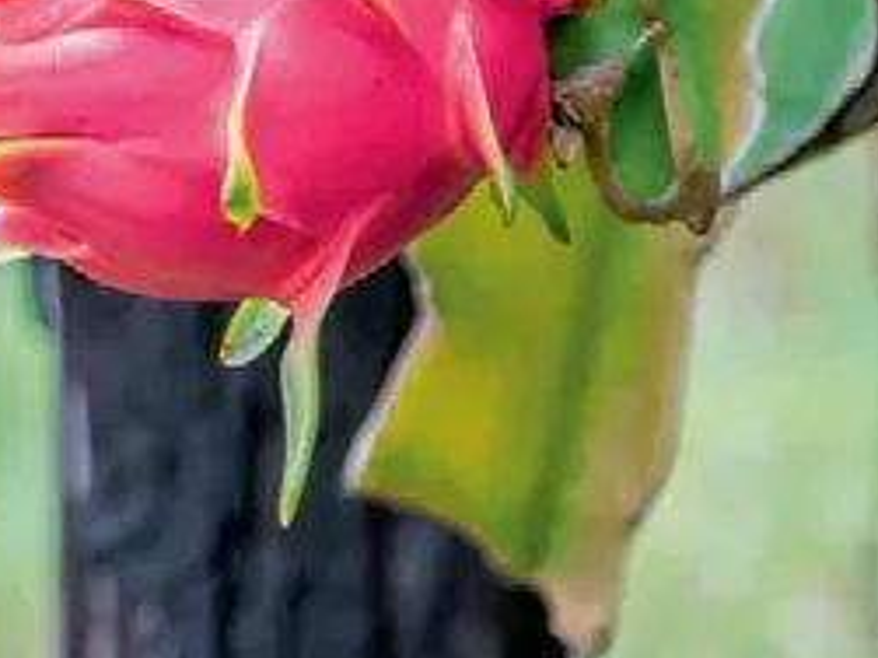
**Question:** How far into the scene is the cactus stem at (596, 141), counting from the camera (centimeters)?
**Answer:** 74.3

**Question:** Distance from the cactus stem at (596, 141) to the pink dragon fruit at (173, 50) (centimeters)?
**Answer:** 9.2

